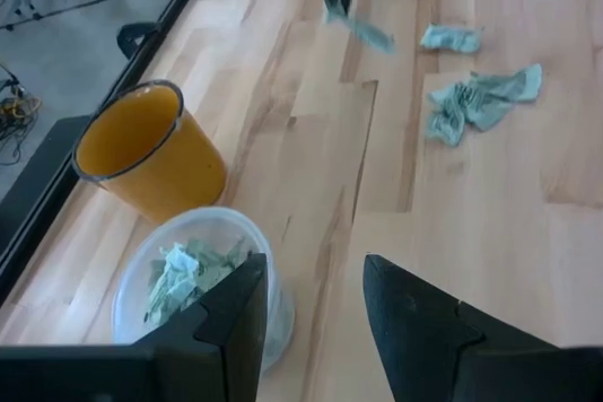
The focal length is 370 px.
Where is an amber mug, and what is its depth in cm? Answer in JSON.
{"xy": [158, 164], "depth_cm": 28.8}
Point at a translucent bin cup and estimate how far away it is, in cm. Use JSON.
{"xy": [216, 225], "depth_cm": 23.4}
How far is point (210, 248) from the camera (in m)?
0.234
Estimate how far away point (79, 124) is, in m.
2.278
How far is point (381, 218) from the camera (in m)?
0.288
